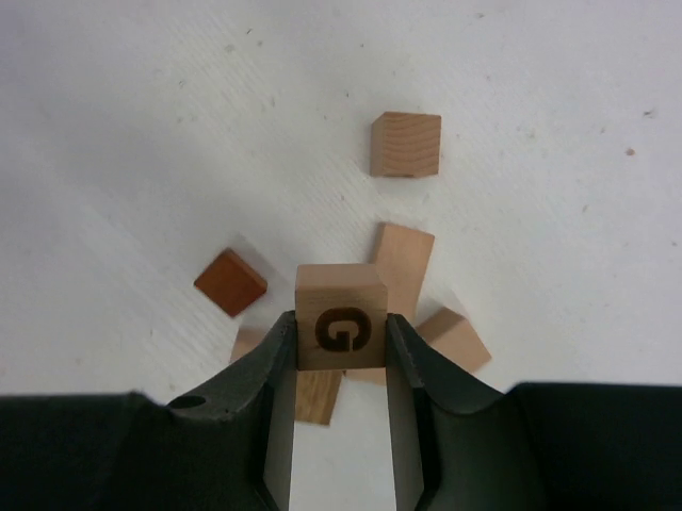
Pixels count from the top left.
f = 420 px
**Which one's further back, the pale lettered cube at x=341, y=317 or the plain pale cube at x=406, y=144? Answer in JSON.**
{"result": "plain pale cube"}

**Of pixel x=120, y=18 and pixel x=574, y=266, which lies nearer to the camera? Answer in JSON.**
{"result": "pixel x=120, y=18"}

**What is the true 3D distance from the dark reddish-brown block at x=230, y=282 to the plain pale cube at x=406, y=144? Use cm. Answer in JSON.**
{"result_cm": 10.4}

